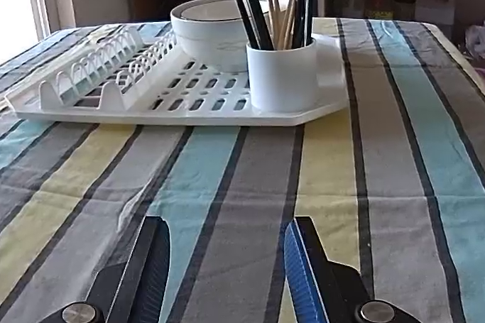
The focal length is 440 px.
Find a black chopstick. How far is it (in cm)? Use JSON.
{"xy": [248, 27], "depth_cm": 42.2}
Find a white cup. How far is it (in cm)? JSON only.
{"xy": [283, 78], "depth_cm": 39.5}
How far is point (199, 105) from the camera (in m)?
0.454
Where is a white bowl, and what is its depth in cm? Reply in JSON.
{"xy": [209, 27], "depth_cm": 47.9}
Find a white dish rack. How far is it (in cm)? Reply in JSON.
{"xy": [177, 88], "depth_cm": 50.0}
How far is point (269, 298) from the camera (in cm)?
22.7
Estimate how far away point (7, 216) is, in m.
0.306
